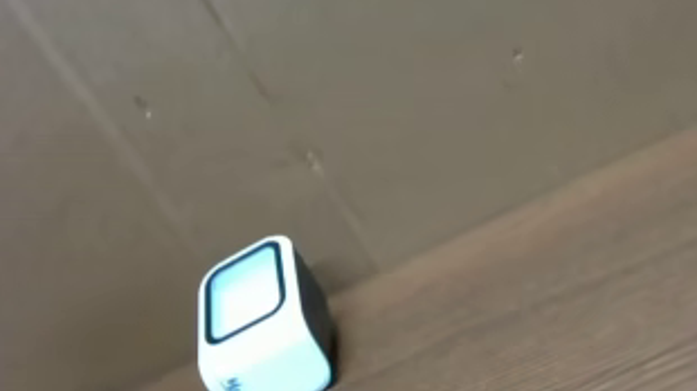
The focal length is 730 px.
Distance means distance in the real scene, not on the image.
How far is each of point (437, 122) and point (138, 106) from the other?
0.837ft

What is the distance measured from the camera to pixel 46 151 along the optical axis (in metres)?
0.672

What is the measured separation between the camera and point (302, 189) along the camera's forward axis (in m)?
0.653

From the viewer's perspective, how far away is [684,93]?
0.574 m

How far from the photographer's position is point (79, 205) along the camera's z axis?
688 millimetres

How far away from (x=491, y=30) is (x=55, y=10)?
35.3 centimetres

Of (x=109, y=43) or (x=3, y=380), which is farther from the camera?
(x=3, y=380)

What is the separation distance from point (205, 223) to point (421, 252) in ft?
0.651

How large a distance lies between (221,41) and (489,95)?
222 millimetres

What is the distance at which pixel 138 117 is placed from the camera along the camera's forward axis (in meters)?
0.648

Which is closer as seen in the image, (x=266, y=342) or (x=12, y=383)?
(x=266, y=342)

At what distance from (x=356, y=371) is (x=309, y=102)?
230 mm

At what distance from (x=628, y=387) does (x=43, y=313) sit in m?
0.584

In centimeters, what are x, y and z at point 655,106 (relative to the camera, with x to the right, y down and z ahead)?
(25.1, -7.3, 58.2)

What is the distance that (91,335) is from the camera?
0.743 meters

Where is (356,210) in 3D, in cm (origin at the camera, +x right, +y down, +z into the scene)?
(0.8, 1.4, 65.3)

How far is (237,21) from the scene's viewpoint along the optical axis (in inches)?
23.84

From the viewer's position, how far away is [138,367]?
75.0 centimetres

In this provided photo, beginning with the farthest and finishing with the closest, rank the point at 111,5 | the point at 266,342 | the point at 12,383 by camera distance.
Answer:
the point at 12,383 > the point at 111,5 > the point at 266,342

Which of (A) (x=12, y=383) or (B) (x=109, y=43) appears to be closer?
(B) (x=109, y=43)

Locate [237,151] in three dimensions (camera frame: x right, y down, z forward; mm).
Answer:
(-95, -37, 648)

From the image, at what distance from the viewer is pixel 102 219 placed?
69.1cm

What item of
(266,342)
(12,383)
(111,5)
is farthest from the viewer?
(12,383)
